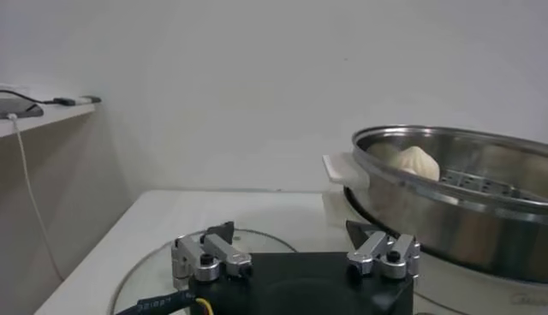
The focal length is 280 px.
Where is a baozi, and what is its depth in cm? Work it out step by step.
Pixel: (418, 161)
Opposite edges: (398, 154), (439, 168)
Size in pixels = √((439 − 398)² + (168 − 154)²) = 43 px
Physical size ≈ 6.3 cm
Distance = focal length × physical size ÷ size in pixels = 280 × 6.3 ÷ 43 = 41.0 cm
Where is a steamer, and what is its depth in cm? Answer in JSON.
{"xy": [427, 205], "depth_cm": 25.9}
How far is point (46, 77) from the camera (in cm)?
62.4
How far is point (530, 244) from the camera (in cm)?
22.7
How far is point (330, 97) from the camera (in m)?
0.650
